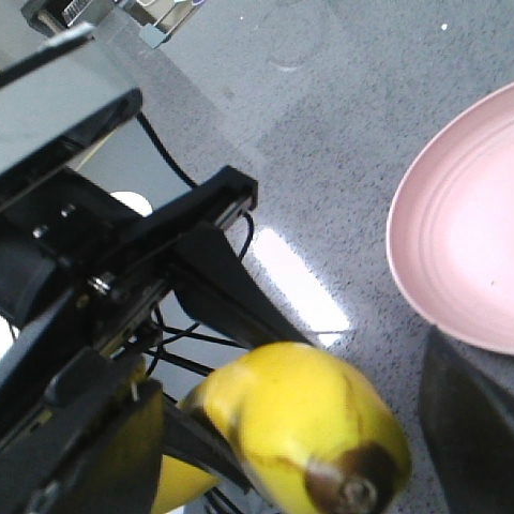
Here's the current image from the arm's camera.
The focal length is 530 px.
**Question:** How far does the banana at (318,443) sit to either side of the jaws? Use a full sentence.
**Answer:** To line the gripper up with the banana at (318,443), it needs to move 0.005 m right.

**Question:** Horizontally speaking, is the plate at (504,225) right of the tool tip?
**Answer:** yes

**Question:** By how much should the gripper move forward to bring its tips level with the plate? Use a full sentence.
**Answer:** In the gripper's forward direction, the gap from the tips to the plate measures 0.208 m.

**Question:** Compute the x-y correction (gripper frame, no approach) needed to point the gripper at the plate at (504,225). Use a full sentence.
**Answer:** To center the plate at (504,225) on the tool axis, the gripper moves 0.134 m right and 0.031 m down.

